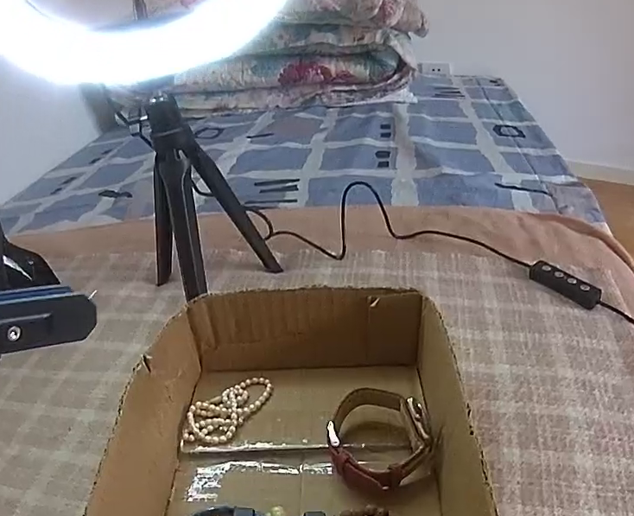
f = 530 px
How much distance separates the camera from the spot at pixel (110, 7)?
Approximately 49.8 in.
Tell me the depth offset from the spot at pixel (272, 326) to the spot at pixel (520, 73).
Approximately 44.7 in.
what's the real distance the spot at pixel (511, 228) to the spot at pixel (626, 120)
Approximately 51.0 in.
